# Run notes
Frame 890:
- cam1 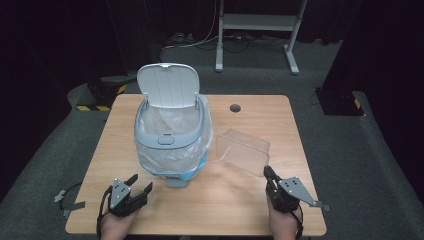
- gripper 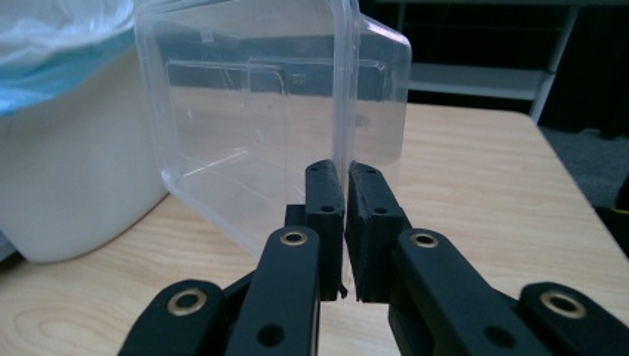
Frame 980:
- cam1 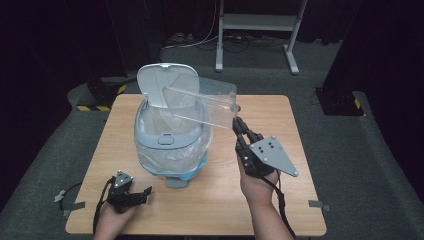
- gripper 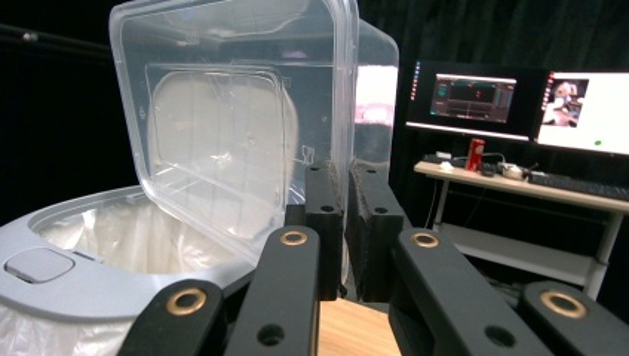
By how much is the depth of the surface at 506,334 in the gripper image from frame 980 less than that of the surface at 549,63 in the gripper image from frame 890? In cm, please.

147.9 centimetres

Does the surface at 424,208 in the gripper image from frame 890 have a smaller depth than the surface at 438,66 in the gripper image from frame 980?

Yep

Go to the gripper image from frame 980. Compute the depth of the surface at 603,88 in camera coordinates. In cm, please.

138.1 centimetres

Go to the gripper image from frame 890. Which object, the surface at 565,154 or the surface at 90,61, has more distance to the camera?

The surface at 565,154

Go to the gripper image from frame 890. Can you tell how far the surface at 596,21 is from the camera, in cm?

151.2 centimetres

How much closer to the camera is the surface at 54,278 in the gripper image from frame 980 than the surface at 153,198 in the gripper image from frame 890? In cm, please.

12.7 centimetres

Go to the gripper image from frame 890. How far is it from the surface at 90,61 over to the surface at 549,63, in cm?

189.6 centimetres

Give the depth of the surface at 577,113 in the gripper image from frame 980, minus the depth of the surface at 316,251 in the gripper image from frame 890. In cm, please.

137.2 centimetres

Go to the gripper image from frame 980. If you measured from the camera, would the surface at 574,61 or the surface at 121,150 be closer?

The surface at 121,150

